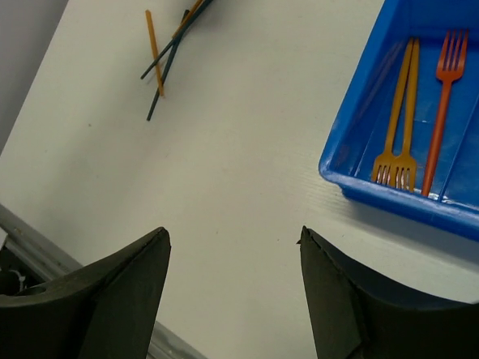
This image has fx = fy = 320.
Forward gap along the tool axis between gripper tips and the bright blue rectangular plastic tray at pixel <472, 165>?
About 12.1 cm.

if the hand moves 40 cm straight ahead, does it still fall short of the thin orange utensil at pixel <452, 60>
no

Relative to my fingertips, how far to the side is the thin orange utensil at pixel <452, 60>?
Approximately 20.2 cm right.

How far do I need to slide sideways to line up with the bright blue rectangular plastic tray?
20.6 cm right, roughly.

